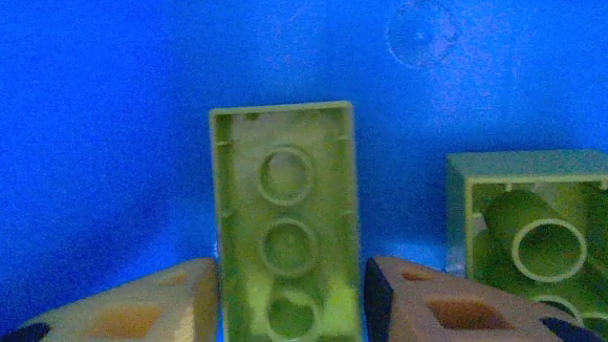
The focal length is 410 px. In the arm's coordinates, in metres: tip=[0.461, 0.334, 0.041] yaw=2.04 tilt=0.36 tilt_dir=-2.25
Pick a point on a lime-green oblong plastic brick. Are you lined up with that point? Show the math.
Lime-green oblong plastic brick: pixel (285, 238)
Going straight down, the gripper lands at: (292, 279)
Error right in the image ≈ 0.000 m
Error up in the image ≈ 0.010 m
Image right, in the arm's axes = (cos(yaw), sin(yaw)) = (cos(2.04), sin(2.04)) = (-0.452, 0.892)
Image up, in the arm's axes = (-sin(yaw), cos(yaw)) = (-0.892, -0.452)
Move = error right × image right + error up × image up = 0.000 × (-0.452, 0.892) + 0.010 × (-0.892, -0.452) = (-0.009, -0.005) m
New position = tip + move = (0.461, 0.334) + (-0.009, -0.005) = (0.452, 0.329) m
Distance to move = √((-0.009)² + (-0.005)²) = 0.010 m
Lined up (within 0.02 m)? 0.010 < 0.02, so yes
